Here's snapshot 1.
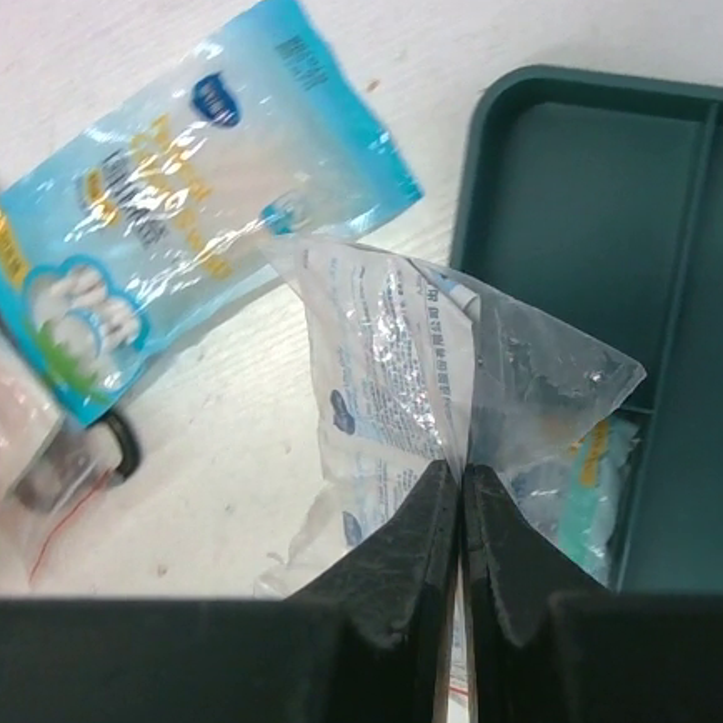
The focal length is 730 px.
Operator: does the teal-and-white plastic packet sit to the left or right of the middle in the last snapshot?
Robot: Left
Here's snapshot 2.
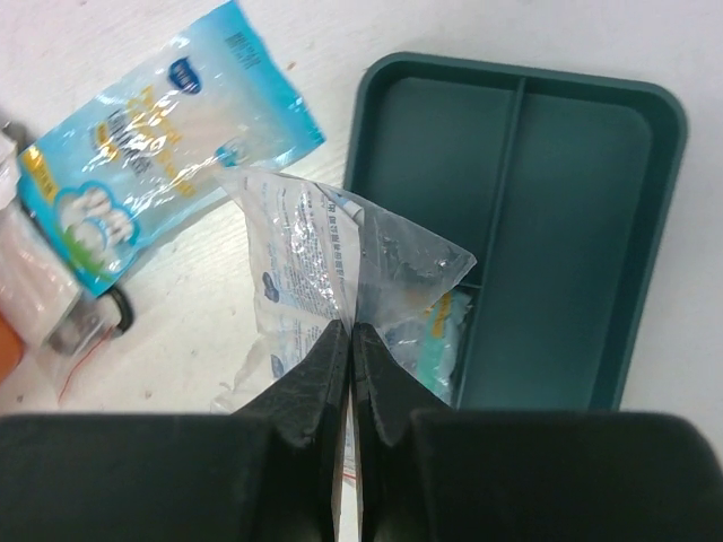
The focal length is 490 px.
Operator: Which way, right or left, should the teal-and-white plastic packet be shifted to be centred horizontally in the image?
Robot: Right
